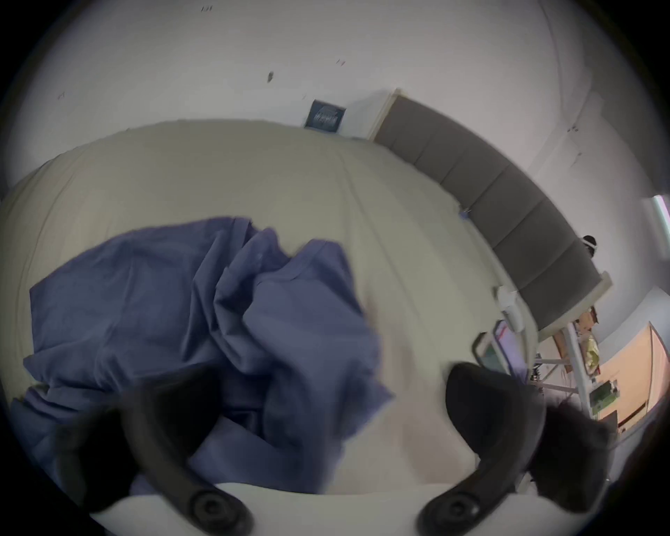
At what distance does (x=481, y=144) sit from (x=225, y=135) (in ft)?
2.629

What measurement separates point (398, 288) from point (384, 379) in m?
0.140

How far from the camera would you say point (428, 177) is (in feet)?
2.159

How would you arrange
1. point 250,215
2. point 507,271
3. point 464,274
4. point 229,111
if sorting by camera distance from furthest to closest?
point 229,111 → point 507,271 → point 464,274 → point 250,215

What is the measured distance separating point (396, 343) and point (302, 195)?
281mm

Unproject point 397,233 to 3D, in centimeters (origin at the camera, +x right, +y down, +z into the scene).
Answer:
(12.4, -7.0, 38.0)

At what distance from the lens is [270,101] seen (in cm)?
60.3

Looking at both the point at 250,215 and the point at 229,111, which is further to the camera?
the point at 229,111

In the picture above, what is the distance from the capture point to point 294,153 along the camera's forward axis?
445 mm

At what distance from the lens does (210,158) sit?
1.009ft

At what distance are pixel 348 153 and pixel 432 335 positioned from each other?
59.6 centimetres

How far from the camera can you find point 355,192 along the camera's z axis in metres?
0.418

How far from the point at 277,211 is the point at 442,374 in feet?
1.101

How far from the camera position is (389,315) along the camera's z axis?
0.826 feet

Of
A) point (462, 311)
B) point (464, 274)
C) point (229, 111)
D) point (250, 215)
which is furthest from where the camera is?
point (229, 111)

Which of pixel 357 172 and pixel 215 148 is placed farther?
pixel 357 172

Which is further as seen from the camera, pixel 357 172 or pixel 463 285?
pixel 357 172

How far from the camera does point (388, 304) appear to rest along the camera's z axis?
0.861 feet

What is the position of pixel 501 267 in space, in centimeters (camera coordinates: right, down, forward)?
(52.7, -0.3, 48.3)

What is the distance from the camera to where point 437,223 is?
488mm

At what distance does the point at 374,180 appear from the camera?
1.637ft

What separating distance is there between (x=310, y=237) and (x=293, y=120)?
2.588ft

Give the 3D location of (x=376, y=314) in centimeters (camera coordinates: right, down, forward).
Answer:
(5.2, 5.8, 24.3)
